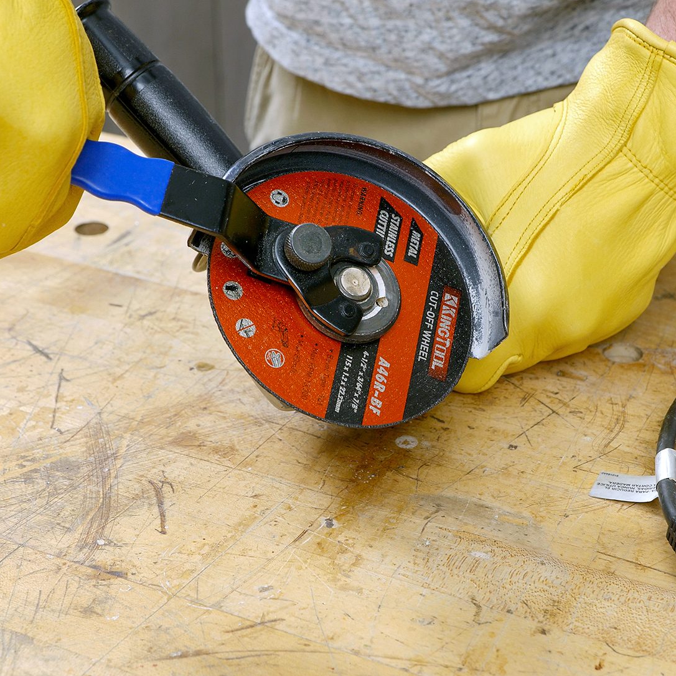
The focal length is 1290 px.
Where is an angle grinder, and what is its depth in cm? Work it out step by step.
Position in the image: (304, 246)
Endpoints: (79, 14), (462, 367)
Size in the image = √((462 - 79)² + (367 - 14)²) = 521 px
Real size ≈ 21.4 cm
Distance = focal length · real size / size in the image = 1290 · 21.4 / 521 = 53.0 cm
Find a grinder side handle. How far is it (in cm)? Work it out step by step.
Position in the image: (153, 98)
Endpoints: (76, 9), (218, 174)
Size in the image = √((218 - 76)² + (174 - 9)²) = 218 px
Real size ≈ 9.1 cm
Distance = focal length · real size / size in the image = 1290 · 9.1 / 218 = 53.8 cm
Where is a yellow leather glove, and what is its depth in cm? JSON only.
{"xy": [601, 191], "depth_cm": 57.1}
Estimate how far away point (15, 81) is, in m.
0.48
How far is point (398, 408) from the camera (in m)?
0.52
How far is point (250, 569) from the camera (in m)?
0.48
